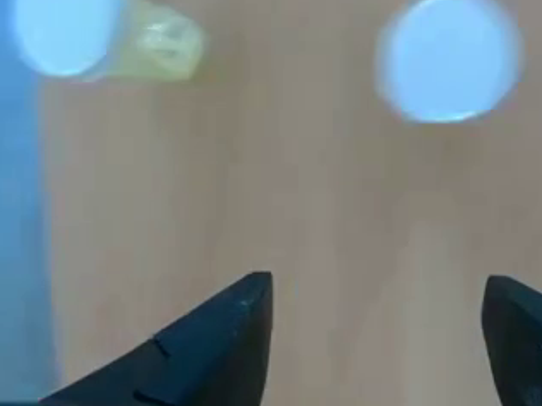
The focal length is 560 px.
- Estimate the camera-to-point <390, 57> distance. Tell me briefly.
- That's 11.4 centimetres.
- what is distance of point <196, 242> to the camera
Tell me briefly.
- 20.3 centimetres from the camera.
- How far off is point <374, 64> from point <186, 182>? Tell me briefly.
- Estimated: 7.7 centimetres.
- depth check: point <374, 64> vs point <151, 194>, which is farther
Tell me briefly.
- It would be point <151, 194>.
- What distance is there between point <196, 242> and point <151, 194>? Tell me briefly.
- 2.3 centimetres
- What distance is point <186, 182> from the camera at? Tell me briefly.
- 20.0 centimetres, roughly.
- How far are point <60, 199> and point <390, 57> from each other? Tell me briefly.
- Best guess: 14.7 centimetres.
